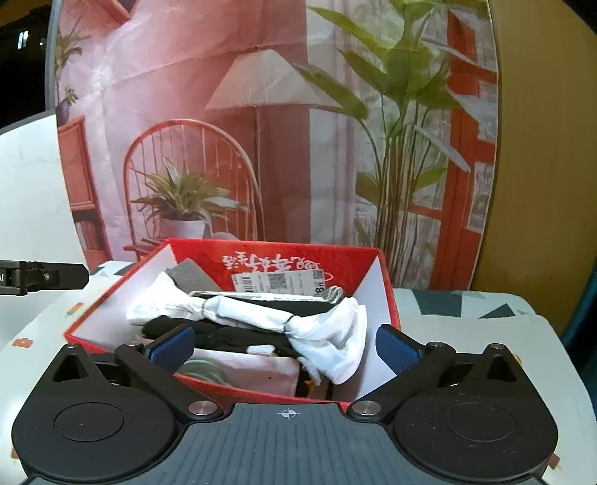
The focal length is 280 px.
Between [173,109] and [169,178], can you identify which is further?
[169,178]

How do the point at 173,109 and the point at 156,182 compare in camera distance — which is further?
the point at 156,182

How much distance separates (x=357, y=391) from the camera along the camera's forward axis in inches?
9.31

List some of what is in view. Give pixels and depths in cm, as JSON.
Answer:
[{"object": "black garment", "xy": [224, 334], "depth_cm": 26.3}, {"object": "patterned mat", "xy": [439, 303], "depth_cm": 44.4}, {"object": "rolled grey sock", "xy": [190, 274], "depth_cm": 37.7}, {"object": "red cardboard box", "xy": [276, 250], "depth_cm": 37.1}, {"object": "white shipping label", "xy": [278, 284], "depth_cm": 39.2}]

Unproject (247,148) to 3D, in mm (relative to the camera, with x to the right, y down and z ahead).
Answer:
(-85, -242, 563)

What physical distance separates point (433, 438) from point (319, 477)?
2.4cm

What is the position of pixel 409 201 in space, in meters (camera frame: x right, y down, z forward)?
(0.255, -0.122, 0.527)

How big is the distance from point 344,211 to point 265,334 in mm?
392

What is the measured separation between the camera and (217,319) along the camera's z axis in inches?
12.15

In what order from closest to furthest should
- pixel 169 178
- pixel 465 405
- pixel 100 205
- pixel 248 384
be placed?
pixel 465 405 → pixel 248 384 → pixel 169 178 → pixel 100 205

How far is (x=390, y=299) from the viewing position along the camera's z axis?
25.7 cm

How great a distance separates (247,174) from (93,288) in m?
0.438

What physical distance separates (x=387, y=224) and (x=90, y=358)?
1.910ft

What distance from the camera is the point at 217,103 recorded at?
1.727ft

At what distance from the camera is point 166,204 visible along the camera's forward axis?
681mm

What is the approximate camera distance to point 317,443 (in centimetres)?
4.6

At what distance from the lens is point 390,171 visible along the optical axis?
51.1cm

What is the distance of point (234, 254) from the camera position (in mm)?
387
